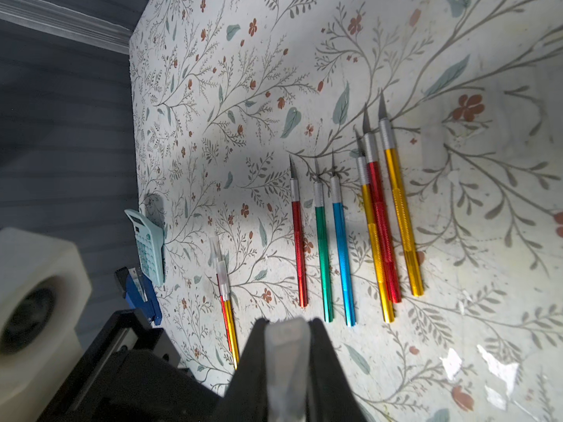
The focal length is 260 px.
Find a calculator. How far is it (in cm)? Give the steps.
Pixel: (146, 245)
Opposite edges: (141, 213), (162, 285)
Span in pixels = sqrt((162 - 141)**2 + (285 - 213)**2) = 75 px
Real span ~ 14.1 cm
Distance from the camera = focal length * real span / span in pixels = 260 * 14.1 / 75 = 48.9 cm
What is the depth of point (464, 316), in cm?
15.9
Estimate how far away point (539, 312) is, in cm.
13.5
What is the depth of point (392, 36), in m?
0.187
